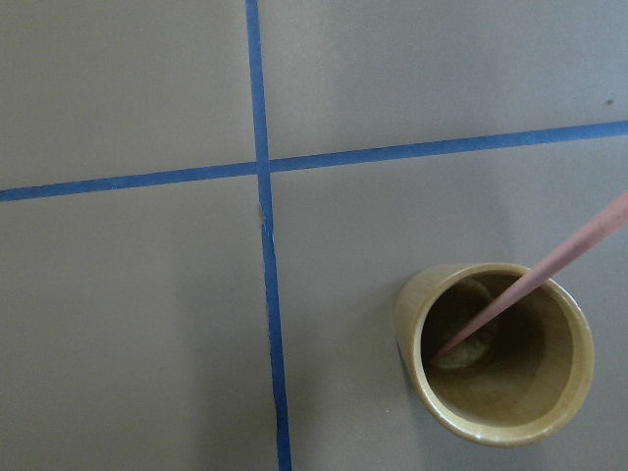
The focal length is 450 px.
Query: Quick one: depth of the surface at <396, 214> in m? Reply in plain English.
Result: I'd say 0.347m.
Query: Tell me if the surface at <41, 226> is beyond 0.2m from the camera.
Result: yes
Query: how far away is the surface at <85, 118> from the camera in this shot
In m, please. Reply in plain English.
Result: 0.378m, roughly.
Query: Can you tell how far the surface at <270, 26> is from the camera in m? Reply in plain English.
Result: It's 0.366m away.
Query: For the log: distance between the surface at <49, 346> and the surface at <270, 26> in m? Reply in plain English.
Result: Roughly 0.316m.
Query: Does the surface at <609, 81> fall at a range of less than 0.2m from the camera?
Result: no
